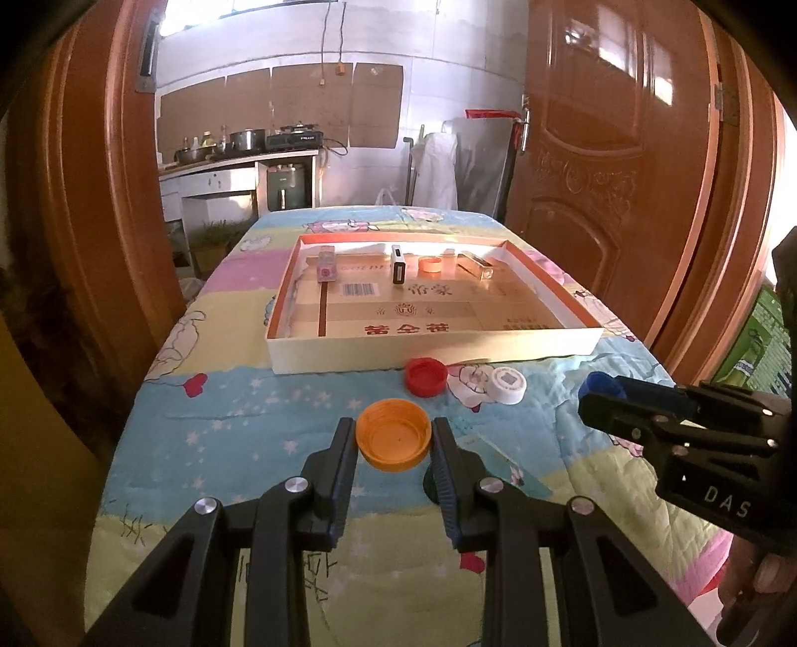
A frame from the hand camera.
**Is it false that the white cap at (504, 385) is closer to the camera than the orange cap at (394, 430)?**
Yes

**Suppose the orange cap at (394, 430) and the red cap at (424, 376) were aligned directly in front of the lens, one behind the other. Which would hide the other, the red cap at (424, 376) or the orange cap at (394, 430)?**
The orange cap

